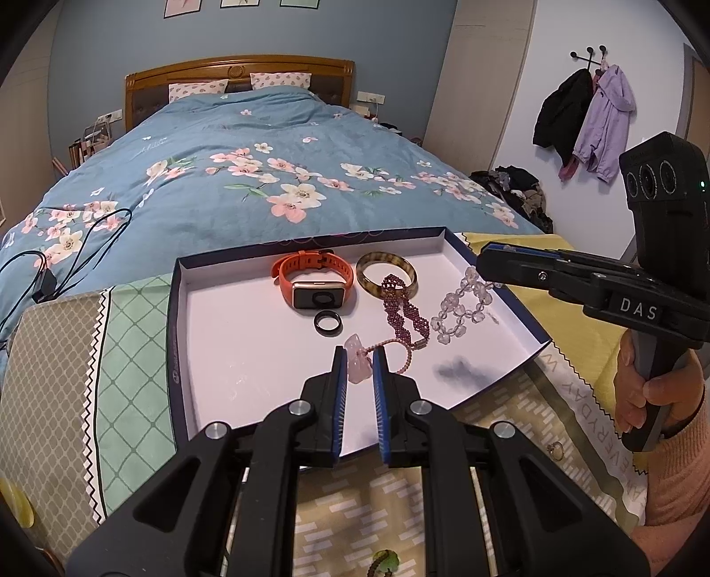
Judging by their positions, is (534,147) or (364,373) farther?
(534,147)

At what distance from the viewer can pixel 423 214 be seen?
1.893 feet

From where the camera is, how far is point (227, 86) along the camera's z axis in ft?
4.529

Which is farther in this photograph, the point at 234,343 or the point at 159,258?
the point at 159,258

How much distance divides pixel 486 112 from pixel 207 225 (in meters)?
2.180

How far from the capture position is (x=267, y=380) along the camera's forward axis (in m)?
0.175

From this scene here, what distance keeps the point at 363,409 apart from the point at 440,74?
2.846 metres

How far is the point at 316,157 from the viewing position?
2.659ft

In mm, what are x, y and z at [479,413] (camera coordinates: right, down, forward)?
(94, 99, 180)

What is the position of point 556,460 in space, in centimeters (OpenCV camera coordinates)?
(16.6, 14.6, 14.7)

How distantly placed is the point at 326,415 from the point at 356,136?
4.082 ft

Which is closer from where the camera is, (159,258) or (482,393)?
(482,393)

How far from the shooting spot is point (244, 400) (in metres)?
0.159

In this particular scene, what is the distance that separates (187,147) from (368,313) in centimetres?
76.6

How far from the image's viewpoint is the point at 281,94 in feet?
4.604

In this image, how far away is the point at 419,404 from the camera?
0.262ft

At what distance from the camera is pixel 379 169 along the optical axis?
83.2 centimetres

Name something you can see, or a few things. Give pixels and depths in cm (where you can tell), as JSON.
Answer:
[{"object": "tray", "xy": [213, 337], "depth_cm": 18.9}, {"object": "green ring", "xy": [384, 562]}, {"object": "cloth", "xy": [333, 533]}]
